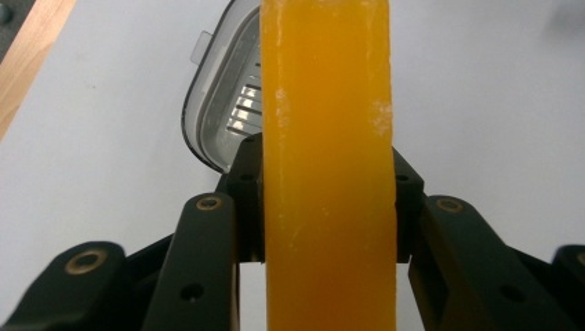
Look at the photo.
Operator: Say whether the point at (x=370, y=28) is located less than 3 centimeters from the camera that shot this.
Robot: No
Operator: What's the range from the camera to the point at (x=431, y=146) in centimeters? Just the number.
Robot: 21.7
Operator: How far does the camera sit from the point at (x=289, y=99) in centimeters? Just the number.
Robot: 7.5
Operator: what is distance of the point at (x=370, y=71) to the camera
Report lengths in centimeters. Just the number.
Robot: 7.5
Operator: Depth to the point at (x=537, y=77), please. Report lengths in centimeters. Just the number.
Robot: 21.7
